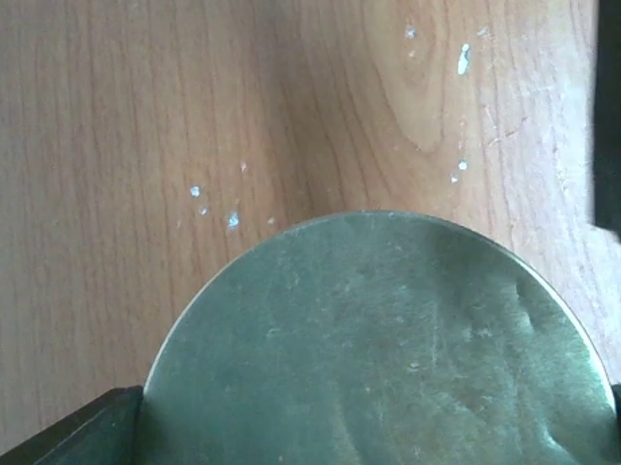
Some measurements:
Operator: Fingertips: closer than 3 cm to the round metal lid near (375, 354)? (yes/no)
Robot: Yes
